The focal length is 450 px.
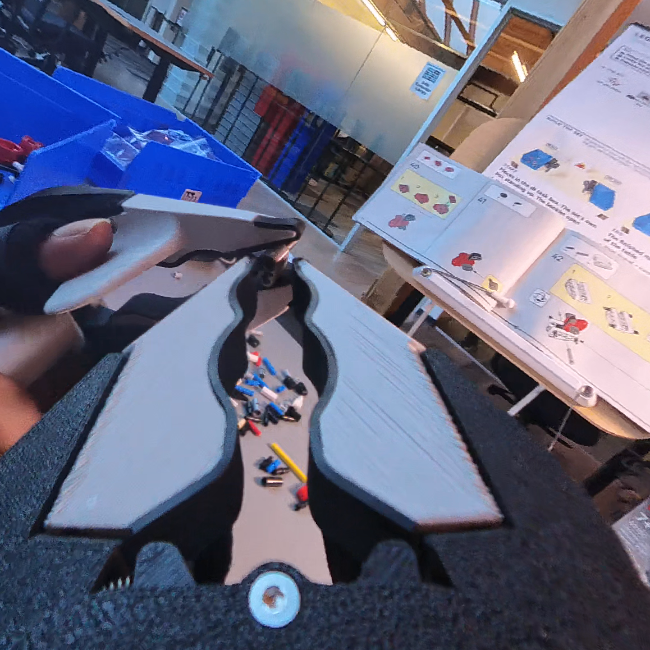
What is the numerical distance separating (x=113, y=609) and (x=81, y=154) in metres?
0.526

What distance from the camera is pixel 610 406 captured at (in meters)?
0.473

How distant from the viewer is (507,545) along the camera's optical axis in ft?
0.214

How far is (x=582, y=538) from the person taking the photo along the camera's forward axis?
67 millimetres

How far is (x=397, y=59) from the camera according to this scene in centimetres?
419.9

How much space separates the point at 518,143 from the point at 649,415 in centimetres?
31.4

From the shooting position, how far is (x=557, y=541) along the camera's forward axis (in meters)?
0.067

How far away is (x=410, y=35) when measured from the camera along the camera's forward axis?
4285 mm

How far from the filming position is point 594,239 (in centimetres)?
50.5

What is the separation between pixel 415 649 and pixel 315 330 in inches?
2.48

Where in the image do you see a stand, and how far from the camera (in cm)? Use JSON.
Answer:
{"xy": [602, 418], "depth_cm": 47.3}

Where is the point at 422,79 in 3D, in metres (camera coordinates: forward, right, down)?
(4.089, 0.839, -2.227)

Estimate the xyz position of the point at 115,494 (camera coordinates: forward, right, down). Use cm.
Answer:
(6.5, -3.2, 2.5)

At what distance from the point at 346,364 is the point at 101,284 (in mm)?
79

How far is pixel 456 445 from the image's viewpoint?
0.079 metres
